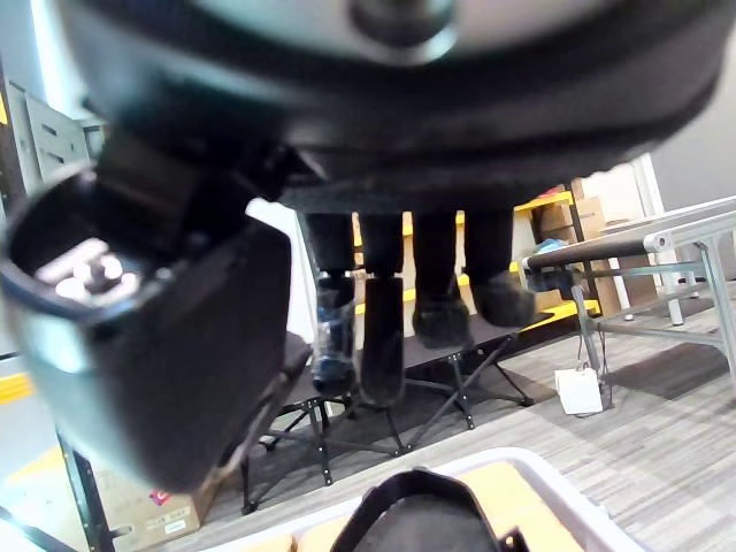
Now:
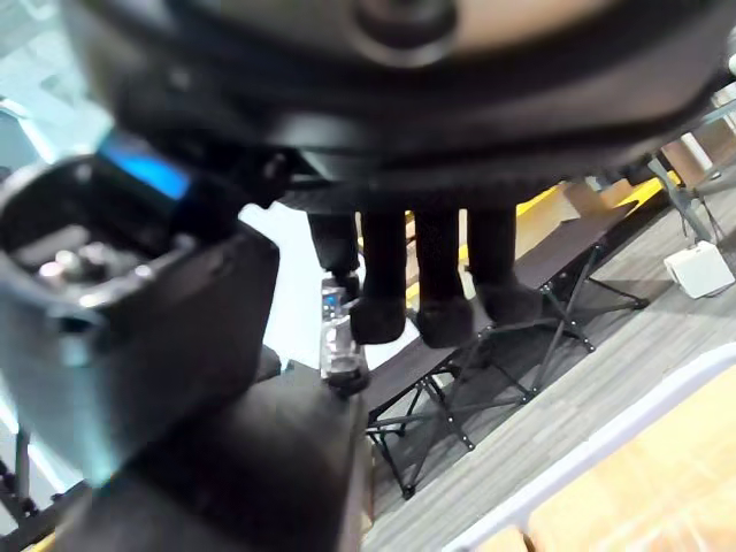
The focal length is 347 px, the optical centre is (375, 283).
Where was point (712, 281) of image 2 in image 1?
[583, 404]
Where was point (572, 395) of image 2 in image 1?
[438, 461]
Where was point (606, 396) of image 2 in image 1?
hidden
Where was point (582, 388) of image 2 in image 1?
[449, 458]
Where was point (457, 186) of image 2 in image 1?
on the gripper
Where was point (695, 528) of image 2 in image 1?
out of view
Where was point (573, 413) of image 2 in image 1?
hidden
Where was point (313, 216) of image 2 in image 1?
on the gripper
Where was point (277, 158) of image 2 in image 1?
on the gripper
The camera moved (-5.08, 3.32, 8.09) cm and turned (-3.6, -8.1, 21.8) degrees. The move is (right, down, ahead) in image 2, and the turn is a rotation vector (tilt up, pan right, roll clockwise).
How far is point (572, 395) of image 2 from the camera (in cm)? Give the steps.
In image 1: (438, 461)
Lens distortion: small
With the camera's turn undone = (438, 461) rotated by (3.6, 8.1, -21.8) degrees = (547, 397)
Shift in x = 547 - 572 = -25 px
Pixels from centre = 547 - 375 = 172 px
Depth = (focal length * move right - pixels from centre * move ahead) / shift = (347 * (-5.08) - 172 * 8.09) / (-25) = (-1762.76 - 1391.48) / (-25) = -3154.24 / (-25) = 126.2 cm
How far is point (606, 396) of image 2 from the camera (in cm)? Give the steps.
In image 1: hidden, so can't triangulate
Estimated depth: about 116.4 cm
